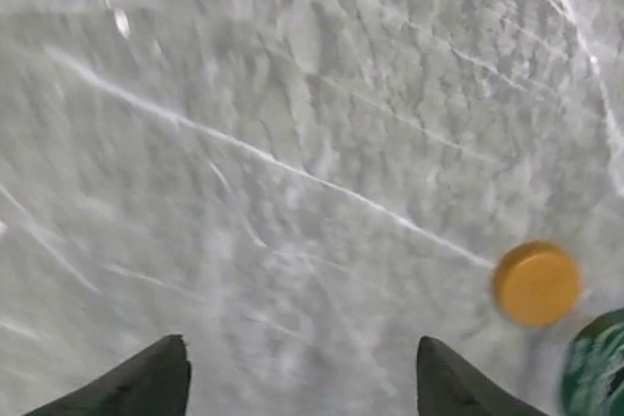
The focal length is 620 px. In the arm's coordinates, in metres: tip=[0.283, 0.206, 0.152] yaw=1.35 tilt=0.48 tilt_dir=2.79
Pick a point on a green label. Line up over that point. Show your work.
Green label: pixel (623, 353)
Spot straight below the gripper: (292, 194)
Error right in the picture: about 0.132 m
Error up in the picture: about -0.053 m
Picture right, in the arm's axes = (cos(yaw), sin(yaw)) = (cos(1.35), sin(1.35)) = (0.219, 0.976)
Picture up, in the arm's axes = (-sin(yaw), cos(yaw)) = (-0.976, 0.219)
Move = error right * picture right + error up * picture up = 0.132 * (0.219, 0.976) + (-0.053) * (-0.976, 0.219) = (0.081, 0.117) m
New position = tip + move = (0.283, 0.206) + (0.081, 0.117) = (0.364, 0.323) m
Length of the move = sqrt(0.081^2 + 0.117^2) = 0.142 m
Lined up already (within 0.02 m)? 0.142 >= 0.02, so no
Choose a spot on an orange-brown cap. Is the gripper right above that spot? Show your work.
Orange-brown cap: pixel (536, 279)
Spot straight below the gripper: (292, 194)
Error right in the picture: about 0.114 m
Error up in the picture: about -0.043 m
Picture right, in the arm's axes = (cos(yaw), sin(yaw)) = (cos(1.35), sin(1.35)) = (0.219, 0.976)
Picture up, in the arm's axes = (-sin(yaw), cos(yaw)) = (-0.976, 0.219)
Move = error right * picture right + error up * picture up = 0.114 * (0.219, 0.976) + (-0.043) * (-0.976, 0.219) = (0.067, 0.102) m
New position = tip + move = (0.283, 0.206) + (0.067, 0.102) = (0.350, 0.308) m
Length of the move = sqrt(0.067^2 + 0.102^2) = 0.122 m
Lined up (within 0.02 m)? 0.122 >= 0.02, so no
